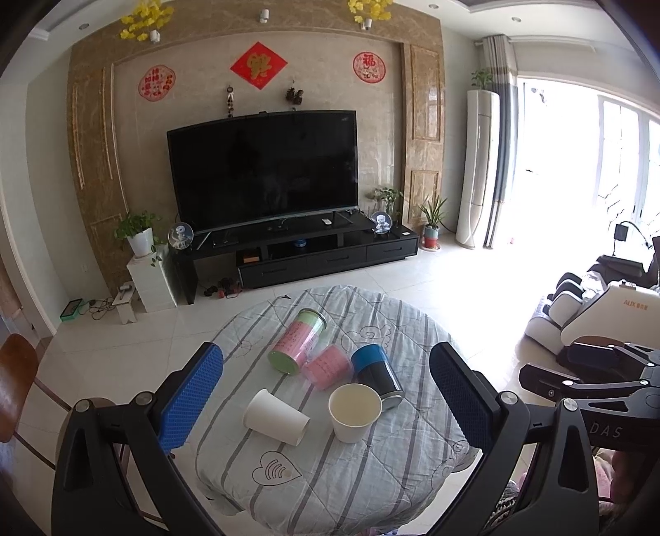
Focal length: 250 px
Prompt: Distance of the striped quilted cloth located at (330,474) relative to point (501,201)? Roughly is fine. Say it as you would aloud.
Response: Nine feet

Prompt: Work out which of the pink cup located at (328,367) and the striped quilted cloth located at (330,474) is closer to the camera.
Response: The striped quilted cloth

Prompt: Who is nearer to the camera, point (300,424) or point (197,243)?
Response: Point (300,424)

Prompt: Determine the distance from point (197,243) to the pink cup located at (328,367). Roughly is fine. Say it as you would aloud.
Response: Five feet

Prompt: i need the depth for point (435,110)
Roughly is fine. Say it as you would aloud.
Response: Six feet

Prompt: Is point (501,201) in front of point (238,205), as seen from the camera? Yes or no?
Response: No

